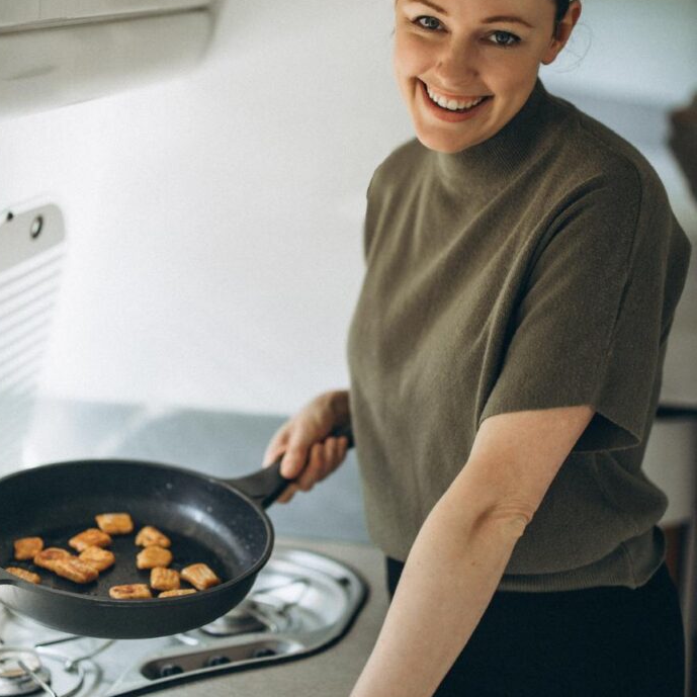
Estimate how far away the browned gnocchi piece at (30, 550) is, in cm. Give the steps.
Opposite edges: (13, 549), (44, 549)
Physical size ≈ 3.3 cm
Apparent size = 44 - 13 = 31 px
Focal length ≈ 1150 px
Depth = focal length * physical size / apparent size = 1150 * 3.3 / 31 = 122.4 cm
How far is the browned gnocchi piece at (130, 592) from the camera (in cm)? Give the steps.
Opposite edges: (108, 595), (151, 591)
Physical size ≈ 4.3 cm
Apparent size = sqrt((151 - 108)^2 + (595 - 591)^2) = 43 px
Depth = focal length * physical size / apparent size = 1150 * 4.3 / 43 = 115.0 cm
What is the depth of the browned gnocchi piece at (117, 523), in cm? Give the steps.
Opposite edges: (96, 525), (134, 524)
Physical size ≈ 4.2 cm
Apparent size = sqrt((134 - 96)^2 + (525 - 524)^2) = 38 px
Depth = focal length * physical size / apparent size = 1150 * 4.2 / 38 = 127.1 cm
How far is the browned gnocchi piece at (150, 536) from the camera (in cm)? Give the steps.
Opposite edges: (134, 539), (170, 541)
Physical size ≈ 4.1 cm
Apparent size = sqrt((170 - 134)^2 + (541 - 539)^2) = 36 px
Depth = focal length * physical size / apparent size = 1150 * 4.1 / 36 = 131.0 cm
